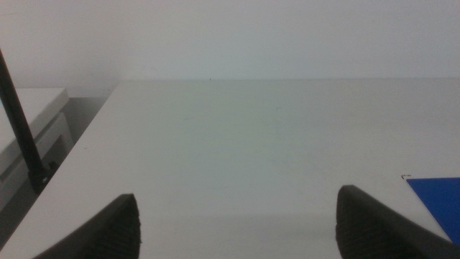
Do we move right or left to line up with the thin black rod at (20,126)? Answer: left
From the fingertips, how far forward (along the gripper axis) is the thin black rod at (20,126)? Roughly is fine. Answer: 11 inches
